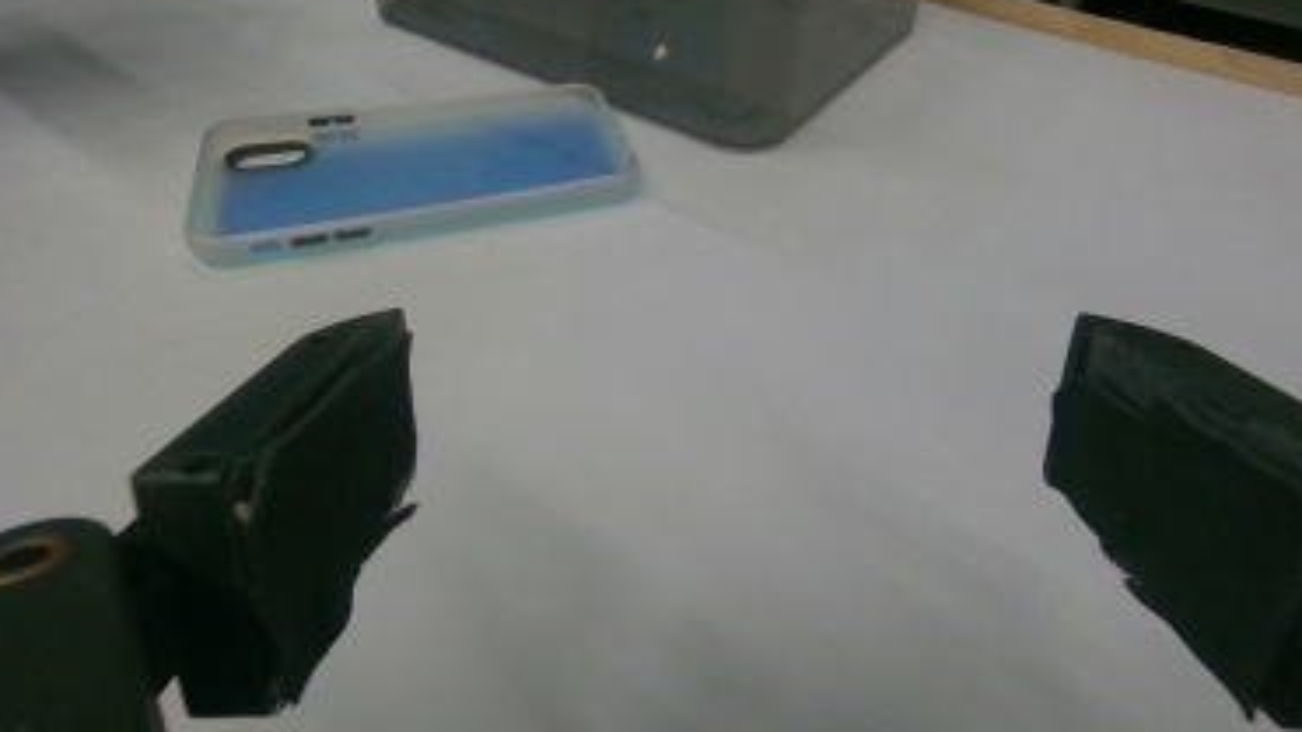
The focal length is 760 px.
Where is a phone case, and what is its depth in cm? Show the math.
Pixel: (421, 169)
Edges: (191, 200), (624, 133)
Size in pixels = sqrt((624 - 191)^2 + (200 - 133)^2) = 438 px
Real size ≈ 15.4 cm
Distance = focal length * real size / size in pixels = 760 * 15.4 / 438 = 26.7 cm
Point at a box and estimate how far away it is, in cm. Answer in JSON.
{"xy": [649, 5], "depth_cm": 27.2}
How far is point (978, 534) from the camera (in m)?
0.17
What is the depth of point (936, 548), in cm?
17.0
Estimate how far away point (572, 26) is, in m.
0.30
